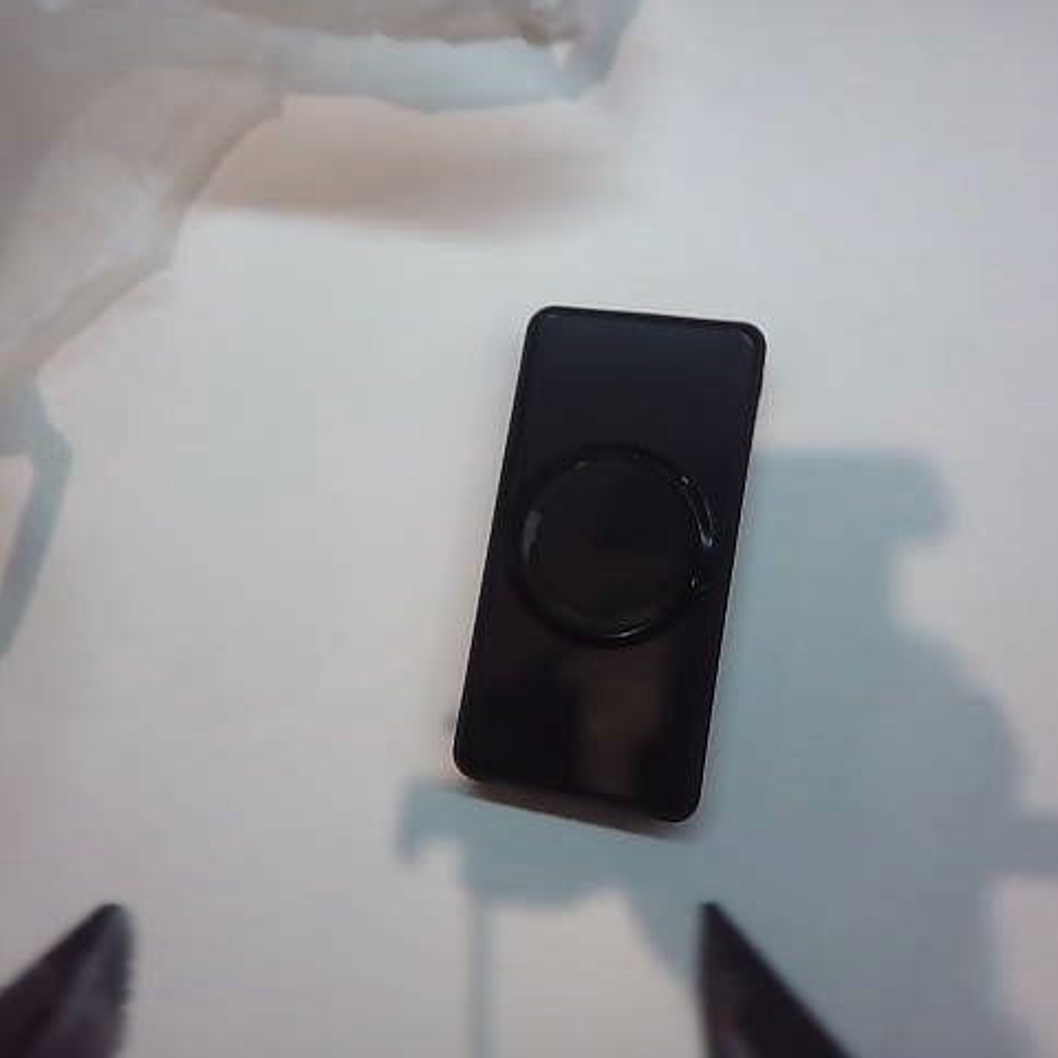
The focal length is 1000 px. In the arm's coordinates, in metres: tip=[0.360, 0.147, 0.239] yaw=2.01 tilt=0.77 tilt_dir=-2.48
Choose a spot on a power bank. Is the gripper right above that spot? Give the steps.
Power bank: at (613, 563)
Where the gripper would land: (621, 793)
Error right in the image ≈ -0.002 m
Error up in the image ≈ 0.063 m
Image right, in the arm's axes = (cos(yaw), sin(yaw)) = (cos(2.01), sin(2.01)) = (-0.425, 0.905)
Image up, in the arm's axes = (-sin(yaw), cos(yaw)) = (-0.905, -0.425)
Move = error right * image right + error up * image up = -0.002 * (-0.425, 0.905) + 0.063 * (-0.905, -0.425) = (-0.056, -0.029) m
Target = tip + move = (0.360, 0.147) + (-0.056, -0.029) = (0.304, 0.118) m
Length of the move = sqrt((-0.056)^2 + (-0.029)^2) = 0.063 m
Lined up (within 0.02 m)? 0.063 >= 0.02, so no
